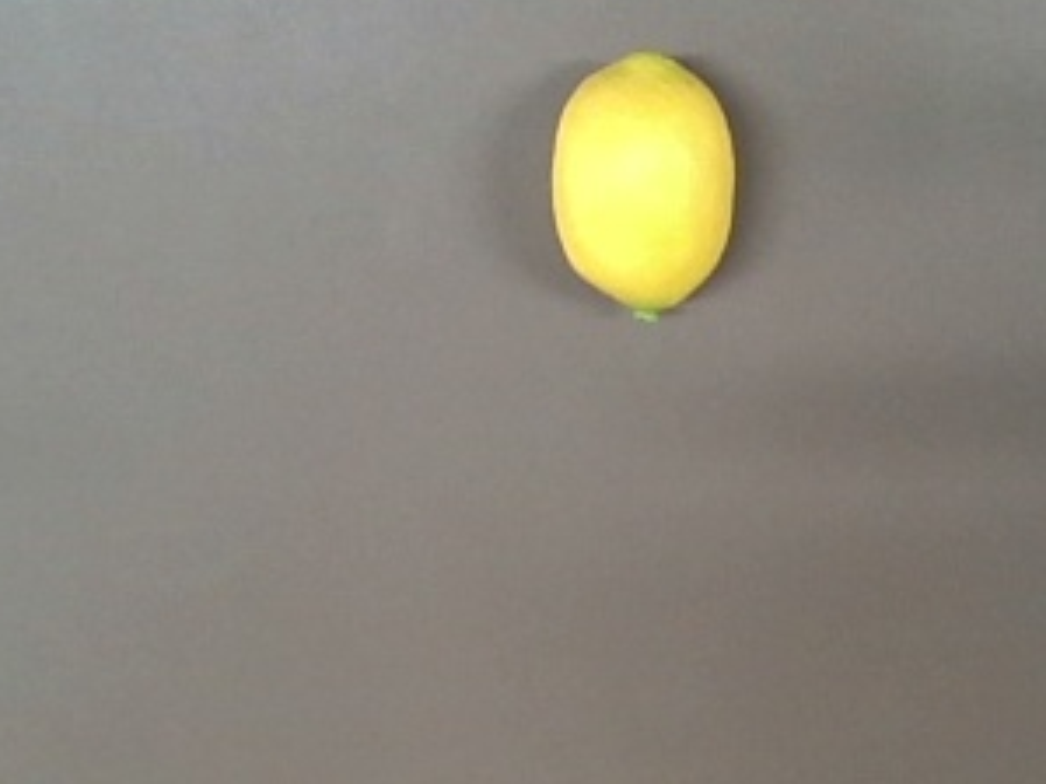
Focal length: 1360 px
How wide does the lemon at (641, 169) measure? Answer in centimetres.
5.9 cm
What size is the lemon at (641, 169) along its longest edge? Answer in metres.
0.087 m, roughly.
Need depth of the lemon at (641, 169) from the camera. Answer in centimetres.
About 43.9 cm.
